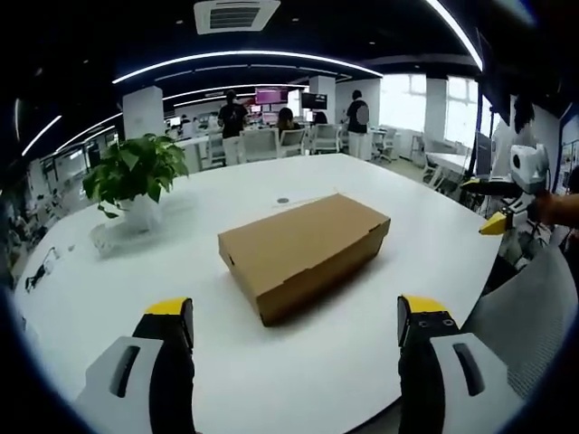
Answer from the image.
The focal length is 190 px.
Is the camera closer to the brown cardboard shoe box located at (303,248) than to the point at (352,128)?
Yes.
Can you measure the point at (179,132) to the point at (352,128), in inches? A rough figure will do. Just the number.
182
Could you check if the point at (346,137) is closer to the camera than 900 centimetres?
Yes.
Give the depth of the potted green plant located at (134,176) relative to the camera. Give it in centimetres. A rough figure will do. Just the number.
36
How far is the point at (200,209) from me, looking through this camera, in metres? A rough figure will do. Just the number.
0.59
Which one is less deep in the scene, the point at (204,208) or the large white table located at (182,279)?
large white table located at (182,279)
